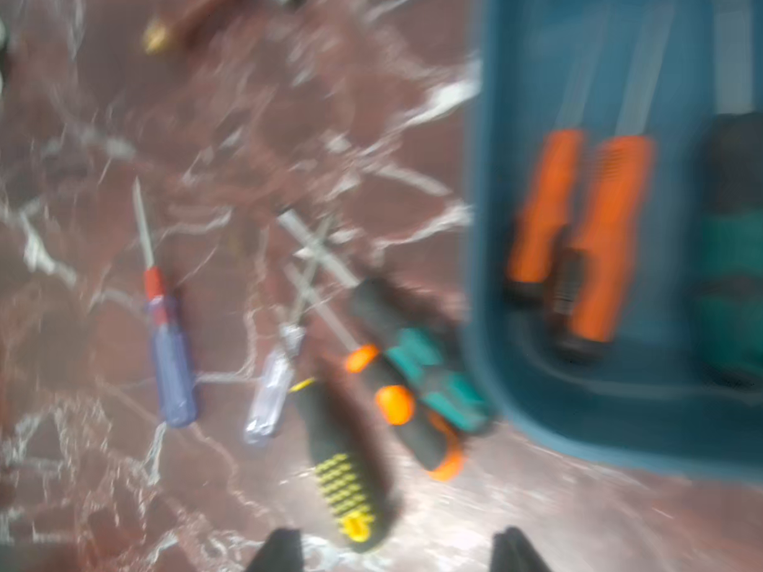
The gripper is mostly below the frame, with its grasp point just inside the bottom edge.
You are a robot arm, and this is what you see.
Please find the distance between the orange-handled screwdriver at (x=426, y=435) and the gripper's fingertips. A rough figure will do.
5 in
